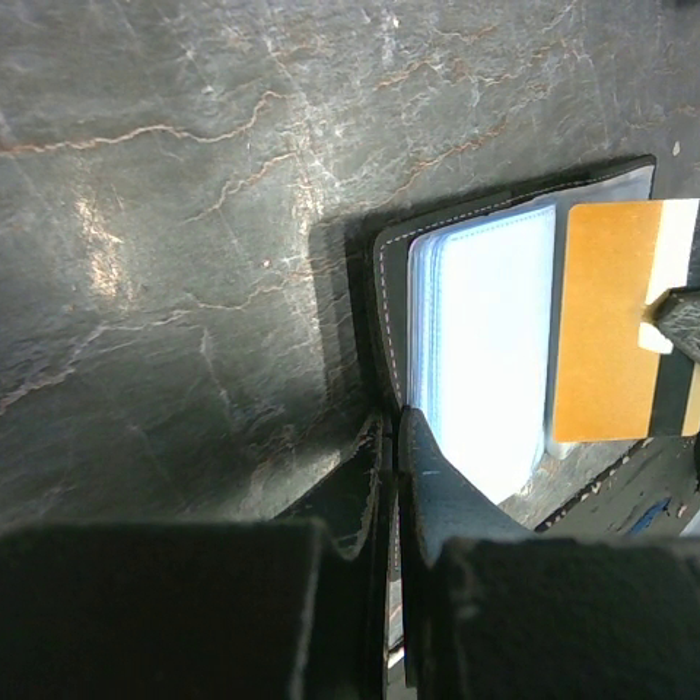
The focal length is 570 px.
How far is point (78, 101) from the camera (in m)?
0.087
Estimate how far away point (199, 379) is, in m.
0.113
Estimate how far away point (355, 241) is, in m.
0.133
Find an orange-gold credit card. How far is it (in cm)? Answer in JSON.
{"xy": [623, 382], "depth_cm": 19.2}
